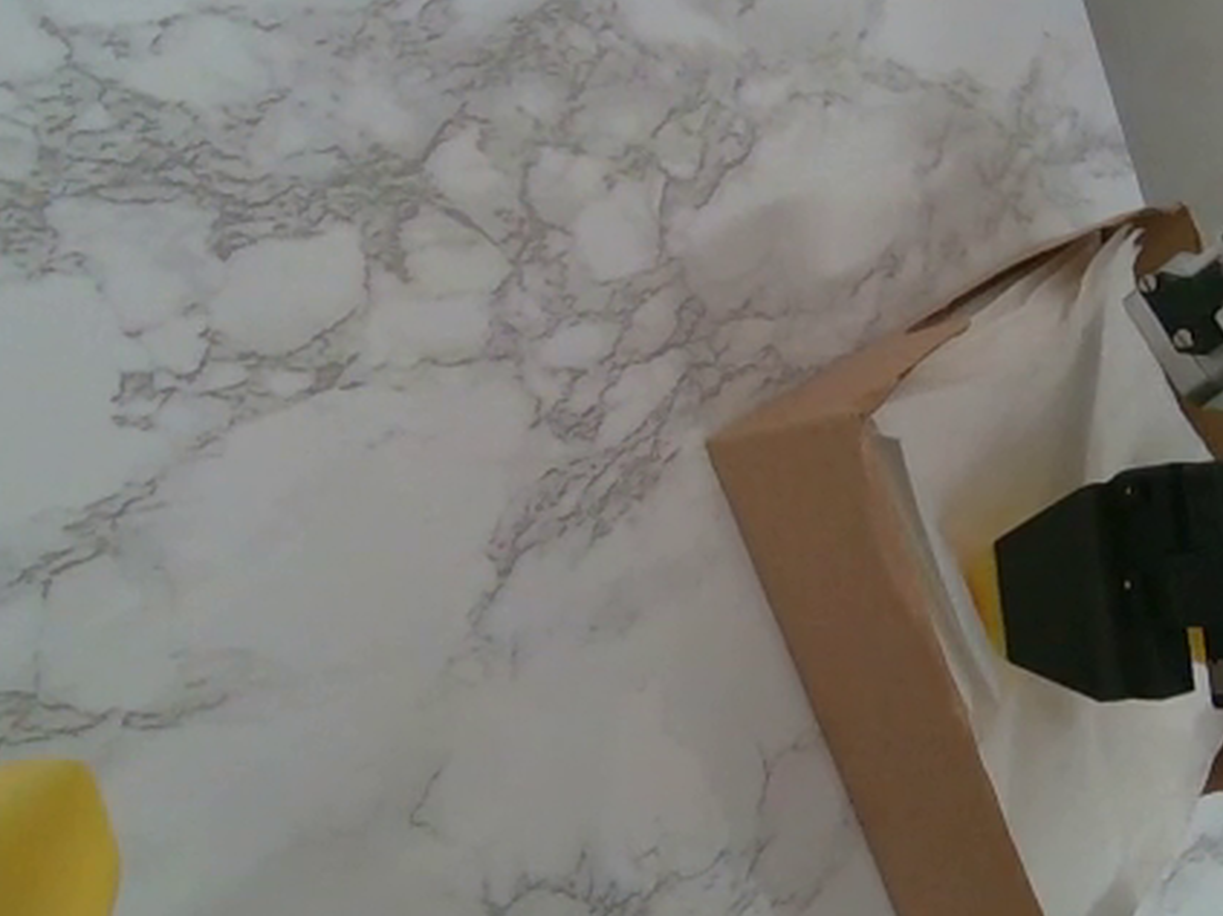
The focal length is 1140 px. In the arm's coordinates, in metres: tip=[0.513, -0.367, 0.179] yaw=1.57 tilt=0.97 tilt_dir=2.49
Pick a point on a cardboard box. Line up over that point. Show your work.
Cardboard box: pixel (805, 475)
Where the gripper would land: (130, 755)
Error right in the picture: about 0.150 m
Error up in the picture: about 0.070 m
Picture right, in the arm's axes = (cos(yaw), sin(yaw)) = (cos(1.57), sin(1.57)) = (0.001, 1.000)
Picture up, in the arm's axes = (-sin(yaw), cos(yaw)) = (-1.000, 0.001)
Move = error right * picture right + error up * picture up = 0.150 * (0.001, 1.000) + 0.070 * (-1.000, 0.001) = (-0.070, 0.150) m
Goal = tip + move = (0.513, -0.367) + (-0.070, 0.150) = (0.443, -0.217) m
Length of the move = sqrt((-0.070)^2 + 0.150^2) = 0.166 m
Lined up before the move (within 0.02 m)? 0.166 >= 0.02, so no
